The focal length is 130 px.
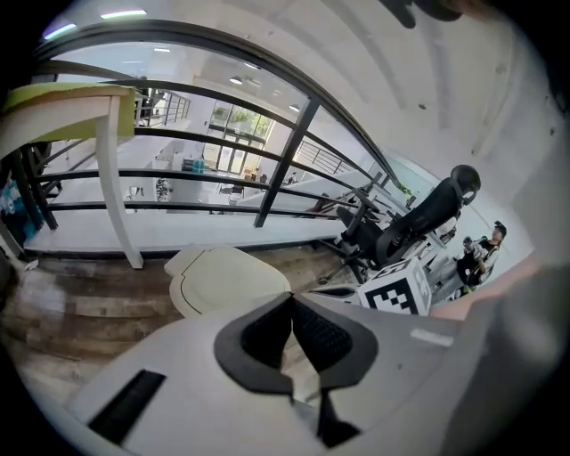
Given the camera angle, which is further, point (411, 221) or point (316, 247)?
point (316, 247)

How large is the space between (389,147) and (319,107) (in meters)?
4.577

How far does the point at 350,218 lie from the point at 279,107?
272.47 inches

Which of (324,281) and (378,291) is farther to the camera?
(324,281)

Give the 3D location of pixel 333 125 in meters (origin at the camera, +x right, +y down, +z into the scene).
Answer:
(1.989, -4.288, 4.693)

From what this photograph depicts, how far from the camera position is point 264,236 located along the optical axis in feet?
2.981

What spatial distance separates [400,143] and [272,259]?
5063 millimetres

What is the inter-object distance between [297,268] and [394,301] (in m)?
0.863

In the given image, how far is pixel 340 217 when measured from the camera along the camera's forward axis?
991 mm

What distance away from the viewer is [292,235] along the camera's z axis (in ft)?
3.434

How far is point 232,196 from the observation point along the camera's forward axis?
16.785 feet

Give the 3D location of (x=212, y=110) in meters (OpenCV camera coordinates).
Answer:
(-3.229, -5.089, 4.348)

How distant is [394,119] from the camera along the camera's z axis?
294.9 cm

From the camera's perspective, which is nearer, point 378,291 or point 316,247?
point 378,291

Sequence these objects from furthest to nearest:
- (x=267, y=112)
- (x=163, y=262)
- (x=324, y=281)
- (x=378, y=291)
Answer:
(x=324, y=281) → (x=163, y=262) → (x=267, y=112) → (x=378, y=291)

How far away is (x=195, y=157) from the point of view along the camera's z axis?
5363mm

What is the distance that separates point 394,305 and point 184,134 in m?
0.733

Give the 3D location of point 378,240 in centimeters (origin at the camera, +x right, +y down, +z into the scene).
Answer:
(54.0, 7.7, 69.2)

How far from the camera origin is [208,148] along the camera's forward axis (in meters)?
5.589

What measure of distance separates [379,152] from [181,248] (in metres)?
1.587

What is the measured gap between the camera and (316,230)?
1.250 m

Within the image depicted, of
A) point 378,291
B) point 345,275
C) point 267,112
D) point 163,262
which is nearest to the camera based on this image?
point 378,291

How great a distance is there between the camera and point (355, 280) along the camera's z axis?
1088mm
